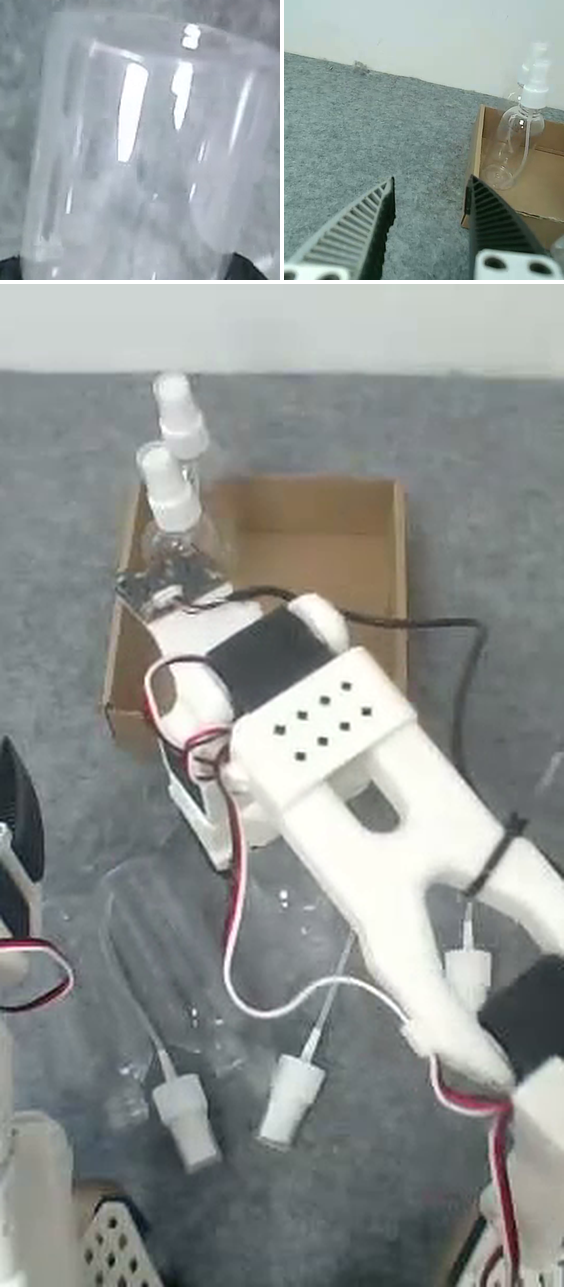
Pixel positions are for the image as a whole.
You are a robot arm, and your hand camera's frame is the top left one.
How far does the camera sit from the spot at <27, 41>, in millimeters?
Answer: 191 millimeters
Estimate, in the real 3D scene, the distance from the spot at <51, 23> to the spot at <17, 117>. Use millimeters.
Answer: 32 millimeters
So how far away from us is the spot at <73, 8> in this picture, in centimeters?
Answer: 18.8 centimeters
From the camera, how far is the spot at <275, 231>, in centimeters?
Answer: 20.8 centimeters
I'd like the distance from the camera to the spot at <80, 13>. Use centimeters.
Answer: 18.9 centimeters
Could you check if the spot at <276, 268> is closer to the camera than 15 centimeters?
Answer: no
